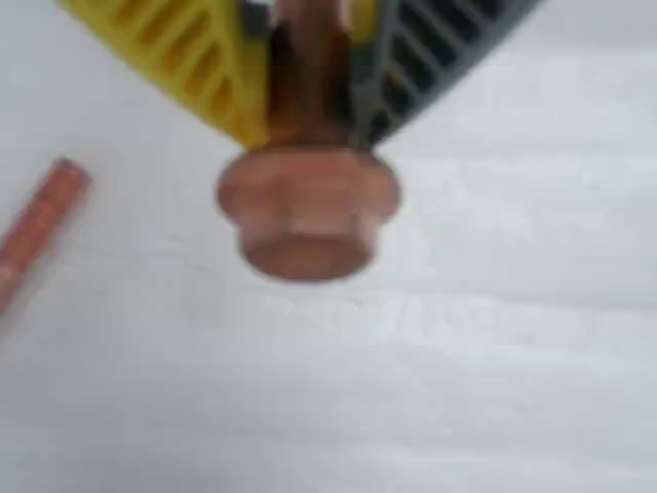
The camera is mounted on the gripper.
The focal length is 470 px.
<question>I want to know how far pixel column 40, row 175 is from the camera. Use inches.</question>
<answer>9.5</answer>
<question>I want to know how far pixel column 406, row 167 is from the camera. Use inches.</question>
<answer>9.3</answer>
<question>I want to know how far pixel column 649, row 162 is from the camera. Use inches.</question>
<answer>9.1</answer>
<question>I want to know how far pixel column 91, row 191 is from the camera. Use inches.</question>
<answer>9.5</answer>
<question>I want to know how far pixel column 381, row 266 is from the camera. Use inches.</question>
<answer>9.1</answer>
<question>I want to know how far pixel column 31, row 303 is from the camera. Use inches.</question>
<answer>9.3</answer>
